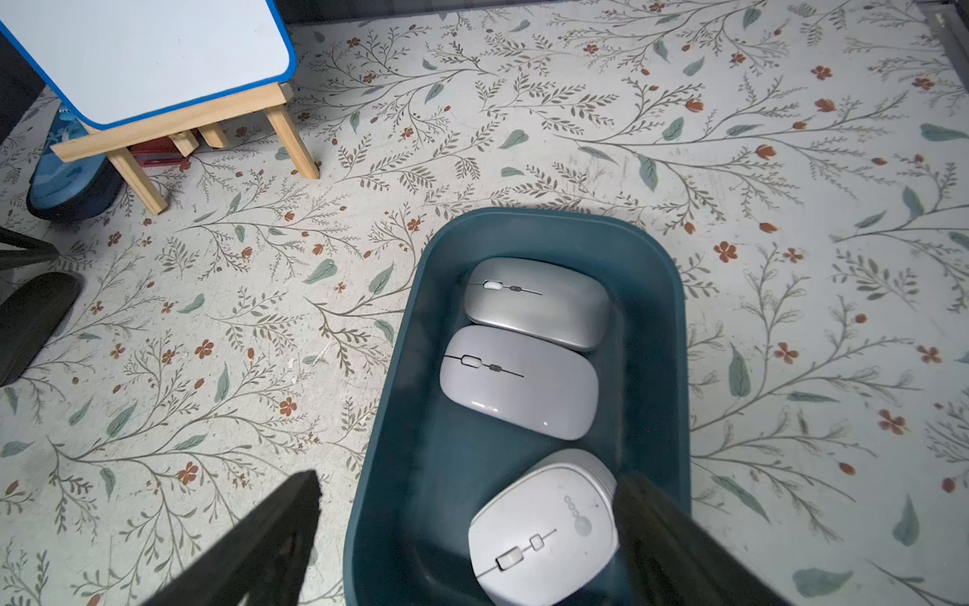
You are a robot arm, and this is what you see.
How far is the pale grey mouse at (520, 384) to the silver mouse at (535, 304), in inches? 2.2
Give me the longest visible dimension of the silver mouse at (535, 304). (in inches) 4.3
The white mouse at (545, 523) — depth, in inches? 7.5
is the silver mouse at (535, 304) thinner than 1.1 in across No
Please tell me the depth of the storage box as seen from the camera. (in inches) 8.4
